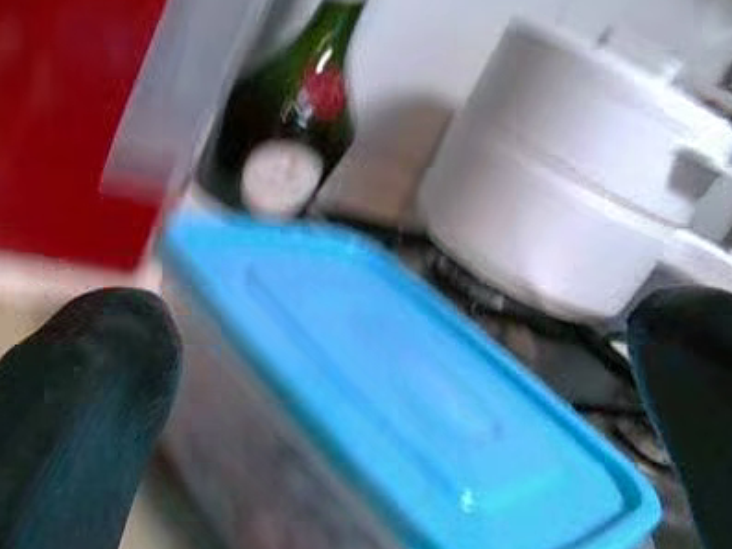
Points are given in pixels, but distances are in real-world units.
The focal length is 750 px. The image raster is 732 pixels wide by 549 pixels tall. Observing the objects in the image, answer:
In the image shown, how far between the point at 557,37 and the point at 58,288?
33.9 centimetres

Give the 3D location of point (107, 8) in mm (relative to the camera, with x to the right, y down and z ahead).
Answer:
(-101, -104, 288)

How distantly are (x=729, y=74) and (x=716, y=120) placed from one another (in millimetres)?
481

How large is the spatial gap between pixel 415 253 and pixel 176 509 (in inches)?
13.56

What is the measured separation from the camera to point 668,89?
0.465m

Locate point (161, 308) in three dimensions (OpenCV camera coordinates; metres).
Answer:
(-0.026, 0.004, 0.095)

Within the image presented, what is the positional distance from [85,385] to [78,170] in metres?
0.272

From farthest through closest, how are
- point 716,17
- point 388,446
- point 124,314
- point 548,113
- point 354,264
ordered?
point 716,17
point 548,113
point 354,264
point 388,446
point 124,314

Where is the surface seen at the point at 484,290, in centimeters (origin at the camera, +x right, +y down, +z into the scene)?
(8.4, 1.2, 54.7)

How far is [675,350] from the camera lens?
9.0 centimetres

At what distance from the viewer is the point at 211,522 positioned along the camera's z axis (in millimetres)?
257

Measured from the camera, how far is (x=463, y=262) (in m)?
0.530

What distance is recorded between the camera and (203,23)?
1.021ft

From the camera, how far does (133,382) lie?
0.267 feet

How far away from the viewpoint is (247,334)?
0.231 m

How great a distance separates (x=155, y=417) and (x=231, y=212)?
0.436 meters

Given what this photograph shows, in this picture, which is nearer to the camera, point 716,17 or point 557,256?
point 557,256

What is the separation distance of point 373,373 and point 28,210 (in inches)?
6.83

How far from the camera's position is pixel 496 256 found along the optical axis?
515mm

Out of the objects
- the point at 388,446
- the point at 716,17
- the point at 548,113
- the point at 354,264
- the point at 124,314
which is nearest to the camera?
the point at 124,314

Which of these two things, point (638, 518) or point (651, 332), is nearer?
point (651, 332)

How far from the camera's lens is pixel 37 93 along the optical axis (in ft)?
0.965

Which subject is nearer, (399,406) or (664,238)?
(399,406)
